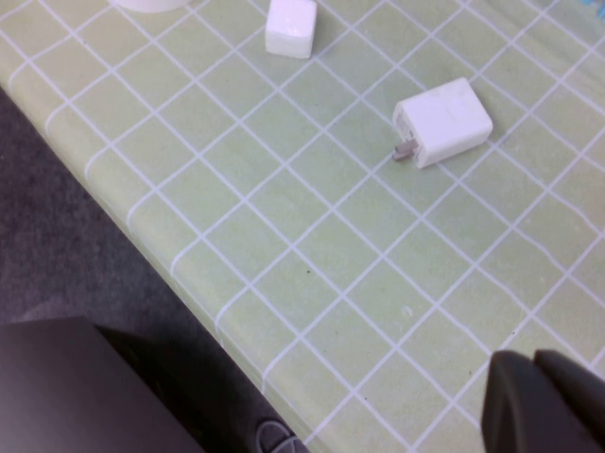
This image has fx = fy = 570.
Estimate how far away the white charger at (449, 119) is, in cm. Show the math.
Actual size ≈ 5.7 cm
Opposite edges: (402, 138), (482, 106)
Size in pixels = √((482 - 402)² + (138 - 106)²) = 86 px
Distance from the camera = focal length · actual size / size in pixels = 570 · 5.7 / 86 = 37.8 cm
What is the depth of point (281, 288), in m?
0.38
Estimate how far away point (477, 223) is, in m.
0.40
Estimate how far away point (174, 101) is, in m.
0.42
